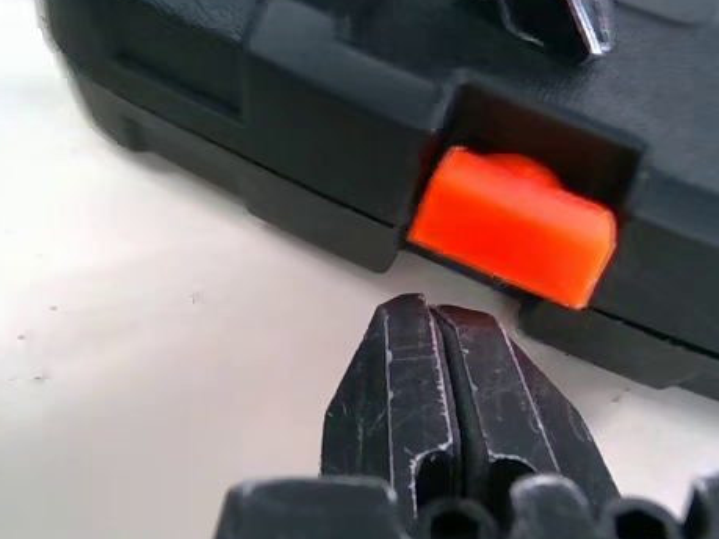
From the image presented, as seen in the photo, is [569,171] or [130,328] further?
[130,328]

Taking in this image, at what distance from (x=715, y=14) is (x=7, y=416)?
178mm

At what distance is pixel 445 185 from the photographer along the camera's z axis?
0.336ft

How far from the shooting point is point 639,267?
115mm

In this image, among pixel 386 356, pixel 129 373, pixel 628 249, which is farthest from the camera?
pixel 129 373

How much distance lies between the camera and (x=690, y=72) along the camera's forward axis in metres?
0.125

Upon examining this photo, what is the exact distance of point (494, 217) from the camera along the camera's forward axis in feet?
0.329

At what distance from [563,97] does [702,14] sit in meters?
0.052

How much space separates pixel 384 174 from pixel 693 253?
59mm

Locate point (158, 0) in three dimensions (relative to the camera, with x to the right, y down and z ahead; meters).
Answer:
(-0.038, -0.051, 0.122)

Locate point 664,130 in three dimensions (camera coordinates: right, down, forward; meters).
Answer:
(0.057, -0.026, 0.114)

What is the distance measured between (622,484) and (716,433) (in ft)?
0.104

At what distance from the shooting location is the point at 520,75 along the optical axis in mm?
117

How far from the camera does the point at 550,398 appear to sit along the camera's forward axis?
0.231 ft

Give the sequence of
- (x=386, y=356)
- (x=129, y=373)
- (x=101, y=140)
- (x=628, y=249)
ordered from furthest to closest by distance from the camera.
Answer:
(x=101, y=140), (x=129, y=373), (x=628, y=249), (x=386, y=356)

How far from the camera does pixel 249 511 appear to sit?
0.164ft

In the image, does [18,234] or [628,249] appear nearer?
[628,249]

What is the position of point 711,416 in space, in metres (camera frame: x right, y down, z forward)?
(0.089, 0.037, 0.150)

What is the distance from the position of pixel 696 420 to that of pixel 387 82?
112 millimetres

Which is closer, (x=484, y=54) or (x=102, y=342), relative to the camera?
(x=484, y=54)

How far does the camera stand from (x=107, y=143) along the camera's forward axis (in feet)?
0.571

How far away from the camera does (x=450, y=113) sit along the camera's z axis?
116 mm

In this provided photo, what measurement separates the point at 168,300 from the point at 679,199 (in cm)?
11.2
